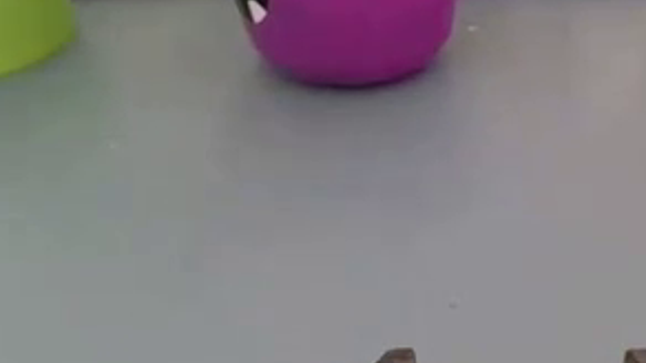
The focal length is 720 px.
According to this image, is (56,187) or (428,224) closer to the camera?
(428,224)

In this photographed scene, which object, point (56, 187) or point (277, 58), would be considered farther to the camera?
point (277, 58)

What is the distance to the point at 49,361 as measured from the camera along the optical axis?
0.882 feet

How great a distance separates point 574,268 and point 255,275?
0.415ft

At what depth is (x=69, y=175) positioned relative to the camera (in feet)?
1.201

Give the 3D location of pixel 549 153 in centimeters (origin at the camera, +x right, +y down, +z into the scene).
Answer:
(10.9, -1.4, 33.8)

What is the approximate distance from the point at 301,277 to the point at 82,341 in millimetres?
82

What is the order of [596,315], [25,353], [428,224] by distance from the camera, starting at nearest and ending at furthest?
[596,315] → [25,353] → [428,224]

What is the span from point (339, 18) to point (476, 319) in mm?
176

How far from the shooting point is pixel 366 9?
362mm

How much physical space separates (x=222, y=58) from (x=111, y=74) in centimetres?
6.2

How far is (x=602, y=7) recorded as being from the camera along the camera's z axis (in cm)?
46.7

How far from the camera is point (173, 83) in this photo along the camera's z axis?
435 millimetres

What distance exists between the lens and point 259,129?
0.383 meters

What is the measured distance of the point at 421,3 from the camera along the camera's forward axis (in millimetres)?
370

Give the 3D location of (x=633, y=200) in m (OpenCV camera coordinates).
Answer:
(0.137, 0.007, 0.302)

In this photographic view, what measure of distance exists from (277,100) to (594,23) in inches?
8.22

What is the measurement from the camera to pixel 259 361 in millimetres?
255

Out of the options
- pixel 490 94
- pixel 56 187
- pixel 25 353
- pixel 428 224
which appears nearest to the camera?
pixel 25 353

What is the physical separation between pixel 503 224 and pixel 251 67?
0.656 ft

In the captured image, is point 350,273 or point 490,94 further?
point 490,94

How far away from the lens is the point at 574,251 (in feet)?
0.918

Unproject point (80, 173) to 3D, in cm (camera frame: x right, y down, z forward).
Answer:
(-11.2, -0.2, 36.7)
